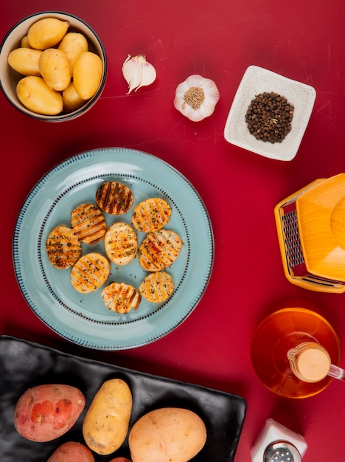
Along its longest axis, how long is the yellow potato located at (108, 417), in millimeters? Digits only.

97

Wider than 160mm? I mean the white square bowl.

No.

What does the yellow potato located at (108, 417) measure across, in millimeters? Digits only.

53

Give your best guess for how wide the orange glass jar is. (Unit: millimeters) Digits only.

111

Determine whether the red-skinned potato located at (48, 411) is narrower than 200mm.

Yes.

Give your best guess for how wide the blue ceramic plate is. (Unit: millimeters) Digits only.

256

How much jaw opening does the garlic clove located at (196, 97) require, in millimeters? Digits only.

55

